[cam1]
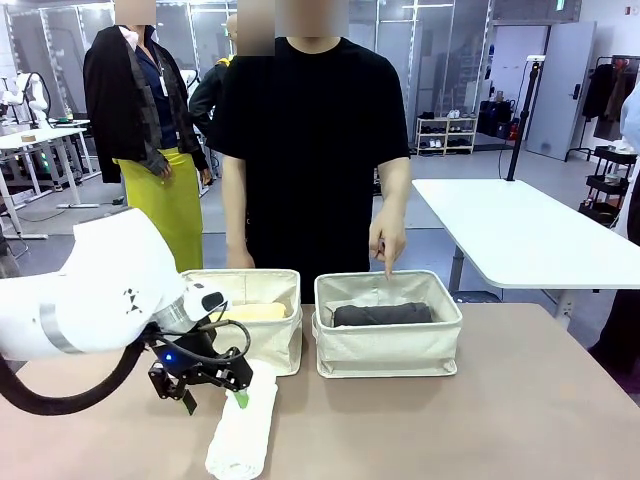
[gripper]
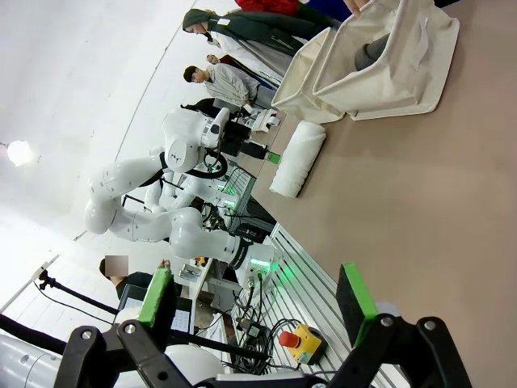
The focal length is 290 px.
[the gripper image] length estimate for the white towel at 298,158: 205 millimeters
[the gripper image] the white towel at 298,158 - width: 83 millimeters
